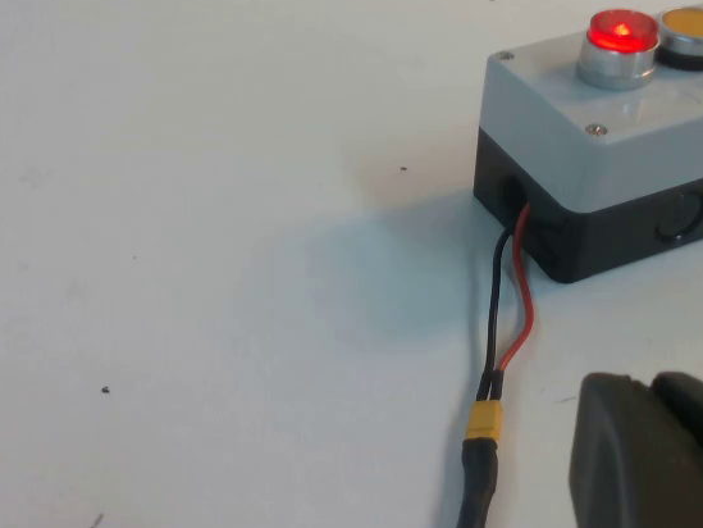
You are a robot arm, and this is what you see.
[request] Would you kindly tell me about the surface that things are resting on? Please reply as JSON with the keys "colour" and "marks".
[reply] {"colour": "off-white", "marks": "a few small dark specks"}
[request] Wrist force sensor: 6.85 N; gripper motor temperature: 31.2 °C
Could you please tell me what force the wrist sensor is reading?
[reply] 6.85 N
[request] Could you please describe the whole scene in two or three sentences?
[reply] A grey and black control box with a glowing red button and a yellow button sits on a pale surface at the upper right. A red wire and a black wire come out of its side and run into a yellow connector, which joins a dark cable below. Part of a dark gripper shows at the lower right, and a few small dark specks are scattered over the surface.
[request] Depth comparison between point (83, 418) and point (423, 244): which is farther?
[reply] Point (423, 244)
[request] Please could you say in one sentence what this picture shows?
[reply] The picture shows a wired push-button box on a pale surface, with part of a dark gripper in view.
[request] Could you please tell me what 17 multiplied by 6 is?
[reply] 17 multiplied by 6 is 102.
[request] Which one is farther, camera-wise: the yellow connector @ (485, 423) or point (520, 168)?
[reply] Point (520, 168)
